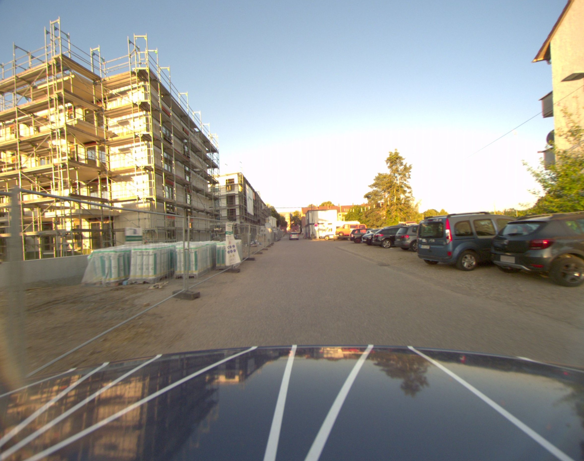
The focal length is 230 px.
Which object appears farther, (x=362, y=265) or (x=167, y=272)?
(x=362, y=265)

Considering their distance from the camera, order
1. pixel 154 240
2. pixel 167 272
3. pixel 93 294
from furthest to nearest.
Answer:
pixel 154 240, pixel 167 272, pixel 93 294

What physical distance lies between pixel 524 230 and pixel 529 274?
1146mm

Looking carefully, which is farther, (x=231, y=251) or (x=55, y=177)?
(x=55, y=177)

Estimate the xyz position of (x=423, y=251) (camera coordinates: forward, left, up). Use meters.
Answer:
(8.06, -4.79, -0.75)

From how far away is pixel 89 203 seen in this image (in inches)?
682

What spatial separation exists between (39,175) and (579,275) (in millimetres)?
25180

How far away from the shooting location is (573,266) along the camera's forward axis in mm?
4702

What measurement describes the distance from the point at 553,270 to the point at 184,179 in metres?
23.5

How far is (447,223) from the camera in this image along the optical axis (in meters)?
7.10

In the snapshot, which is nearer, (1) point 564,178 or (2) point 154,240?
(1) point 564,178

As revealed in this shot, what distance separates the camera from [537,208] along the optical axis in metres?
9.93

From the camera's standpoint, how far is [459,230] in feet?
27.7

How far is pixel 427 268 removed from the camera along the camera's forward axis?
27.5 ft

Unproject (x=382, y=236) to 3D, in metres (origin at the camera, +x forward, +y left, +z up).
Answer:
(16.02, -6.54, -0.44)

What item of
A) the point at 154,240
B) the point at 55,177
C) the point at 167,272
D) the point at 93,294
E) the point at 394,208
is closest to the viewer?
the point at 93,294

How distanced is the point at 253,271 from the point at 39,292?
688 cm

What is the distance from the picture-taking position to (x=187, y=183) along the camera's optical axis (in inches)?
756

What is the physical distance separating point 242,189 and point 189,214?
26047mm

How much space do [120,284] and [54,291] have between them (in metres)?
2.59

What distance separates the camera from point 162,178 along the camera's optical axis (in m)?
15.1

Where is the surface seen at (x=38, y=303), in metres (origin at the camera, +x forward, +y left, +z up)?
(5.85, 6.46, -1.88)

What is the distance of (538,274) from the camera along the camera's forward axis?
16.5ft
